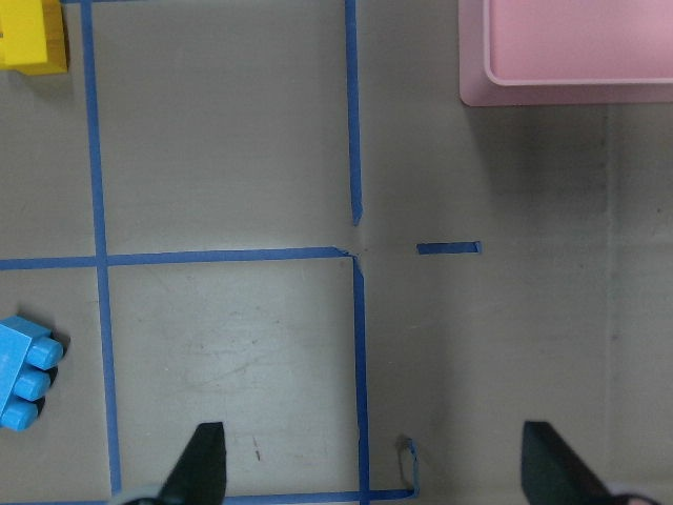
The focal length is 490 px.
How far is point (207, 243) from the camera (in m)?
0.456
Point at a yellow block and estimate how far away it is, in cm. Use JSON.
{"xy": [32, 23], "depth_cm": 41.1}
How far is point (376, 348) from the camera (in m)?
0.464
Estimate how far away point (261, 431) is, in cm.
46.9
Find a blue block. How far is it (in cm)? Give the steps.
Pixel: (28, 349)
Opposite edges: (31, 323), (31, 424)
Size in pixels = 424 - 323 = 101 px
True size ≈ 9.4 cm
Distance = focal length * true size / size in pixels = 490 * 9.4 / 101 = 45.6 cm
